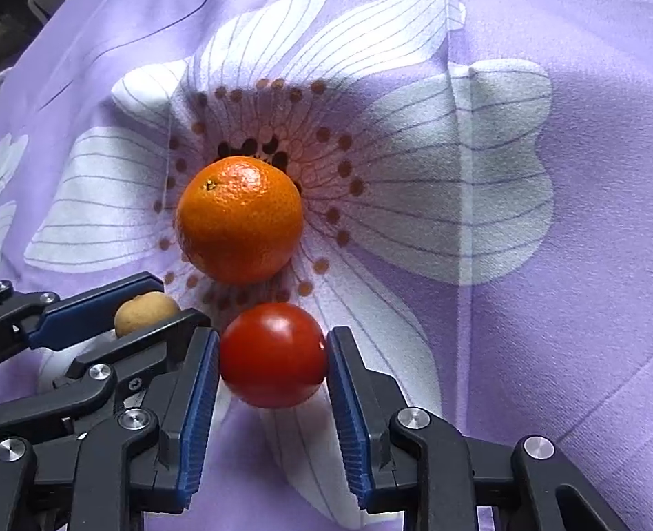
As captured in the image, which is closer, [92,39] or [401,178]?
[401,178]

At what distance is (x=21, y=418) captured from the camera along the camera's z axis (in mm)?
86

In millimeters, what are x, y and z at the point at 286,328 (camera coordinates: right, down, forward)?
(-10, 17, 111)

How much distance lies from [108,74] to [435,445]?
0.27 metres

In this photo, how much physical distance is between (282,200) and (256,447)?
8.5 cm

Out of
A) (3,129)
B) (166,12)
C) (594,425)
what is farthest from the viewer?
(3,129)

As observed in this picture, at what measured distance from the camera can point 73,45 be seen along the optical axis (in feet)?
1.01

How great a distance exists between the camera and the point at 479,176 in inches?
4.73

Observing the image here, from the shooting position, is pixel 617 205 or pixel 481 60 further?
pixel 481 60

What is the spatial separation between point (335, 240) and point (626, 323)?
0.332 ft

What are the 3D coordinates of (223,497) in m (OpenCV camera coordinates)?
(-0.033, 0.082, 0.130)

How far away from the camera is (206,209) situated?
0.13 m

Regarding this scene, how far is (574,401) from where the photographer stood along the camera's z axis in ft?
0.30

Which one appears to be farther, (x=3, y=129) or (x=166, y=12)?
(x=3, y=129)

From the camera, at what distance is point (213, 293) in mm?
165

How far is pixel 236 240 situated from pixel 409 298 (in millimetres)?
58

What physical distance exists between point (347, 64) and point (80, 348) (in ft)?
0.52

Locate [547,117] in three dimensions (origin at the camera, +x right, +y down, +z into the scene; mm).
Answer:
(69, -43, 112)

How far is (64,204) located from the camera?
177mm

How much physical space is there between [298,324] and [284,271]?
0.05 metres

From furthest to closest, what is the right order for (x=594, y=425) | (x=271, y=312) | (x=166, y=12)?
(x=166, y=12) > (x=271, y=312) > (x=594, y=425)

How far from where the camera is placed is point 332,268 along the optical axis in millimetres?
153

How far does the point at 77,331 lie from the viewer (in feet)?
0.45
